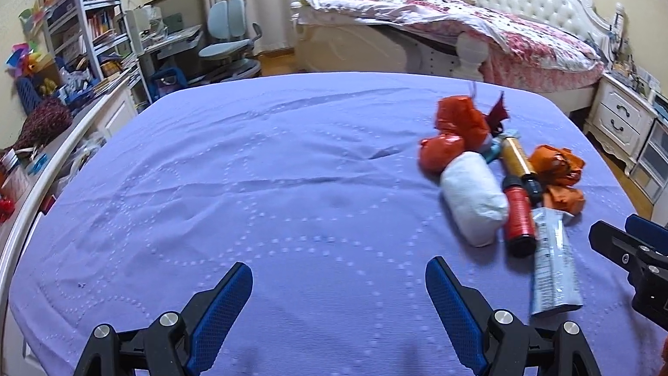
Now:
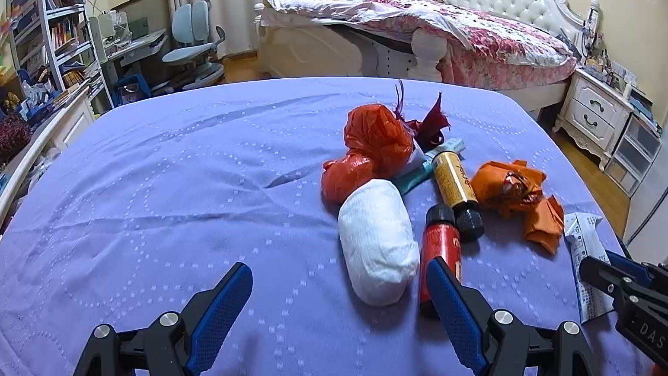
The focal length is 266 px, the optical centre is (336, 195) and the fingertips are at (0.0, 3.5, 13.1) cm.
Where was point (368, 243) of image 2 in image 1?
[476, 193]
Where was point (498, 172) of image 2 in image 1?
[550, 152]
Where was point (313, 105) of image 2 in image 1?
[388, 96]
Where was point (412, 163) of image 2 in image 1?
[487, 144]
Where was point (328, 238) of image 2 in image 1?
[432, 197]
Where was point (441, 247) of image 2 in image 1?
[517, 202]
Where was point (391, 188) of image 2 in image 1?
[480, 158]
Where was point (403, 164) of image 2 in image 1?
[481, 144]
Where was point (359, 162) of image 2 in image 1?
[454, 139]
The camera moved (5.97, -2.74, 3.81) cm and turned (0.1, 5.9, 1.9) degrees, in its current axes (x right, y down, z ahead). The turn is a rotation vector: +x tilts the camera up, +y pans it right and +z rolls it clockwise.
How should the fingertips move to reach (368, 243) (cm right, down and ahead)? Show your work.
In image 1: (476, 193)
Lens distortion: too large to triangulate
Depth by eye ~ 13.0 cm
Right of the camera = (x - centre x) * depth / focal length = (368 - 336) * 13.0 / 266 = 1.6 cm
Down from the camera = (y - centre y) * depth / focal length = (243 - 195) * 13.0 / 266 = 2.3 cm
Offset = (right, down, depth) - fingertips = (1.6, 2.3, 13.0) - (0.0, 3.5, 13.1) = (1.6, -1.2, -0.1) cm
Between the fingers? maybe
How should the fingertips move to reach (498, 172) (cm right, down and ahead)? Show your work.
In image 1: (550, 152)
Lens distortion: too large to triangulate
Depth by eye ~ 15.8 cm
Right of the camera ~ 11.2 cm
Down from the camera ~ -1.6 cm
Offset = (right, down, depth) - fingertips = (11.2, -1.6, 15.8) - (0.0, 3.5, 13.1) = (11.2, -5.1, 2.7) cm
Between the fingers? no
